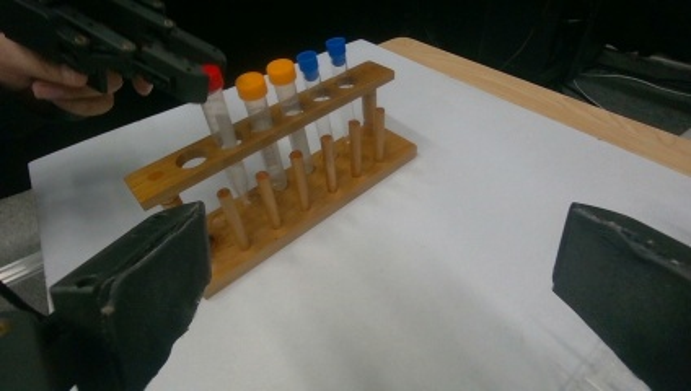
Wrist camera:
Prompt: How far from the camera would you say pixel 303,303 is (cm)?
Response: 25.9 cm

Prompt: depth of pixel 457,25 relative to pixel 259,251, how much more
Measure in cm.
Response: 116.0 cm

Prompt: Kindly provide the distance between pixel 357,282 and pixel 303,303. Measure in cm.
Response: 4.3 cm

Prompt: How far is pixel 457,25 away from pixel 277,355 (cm)?
Response: 153.2 cm

Prompt: What's the as-the-crow-flies distance from pixel 576,64 to pixel 259,251 (cm)?
Response: 167.3 cm

Prompt: I want to know how far pixel 421,72 is from the camera. Measure in cm.
Response: 50.5 cm

Prompt: Checking: how far is pixel 357,282 from my camera right now (cm)?
Response: 26.8 cm

Prompt: Range to pixel 576,64 (cm)?
Response: 146.1 cm

